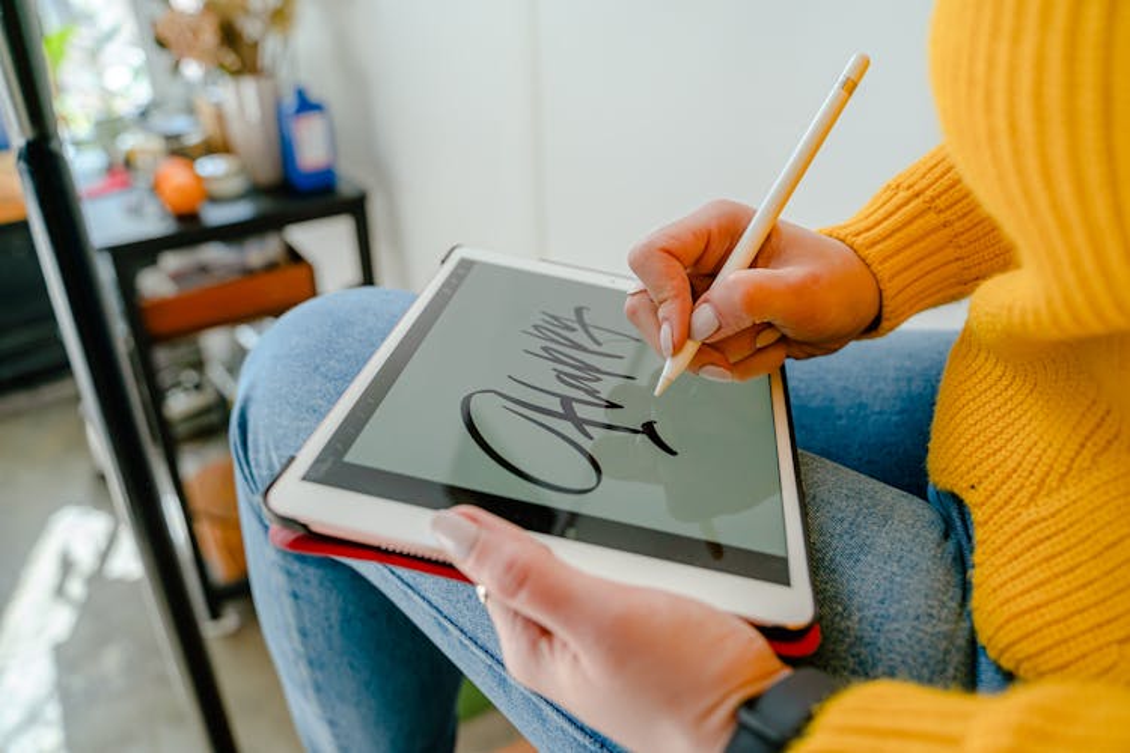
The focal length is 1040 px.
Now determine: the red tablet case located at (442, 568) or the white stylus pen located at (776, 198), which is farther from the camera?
the white stylus pen
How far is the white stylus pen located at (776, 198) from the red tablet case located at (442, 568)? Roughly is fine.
18 cm
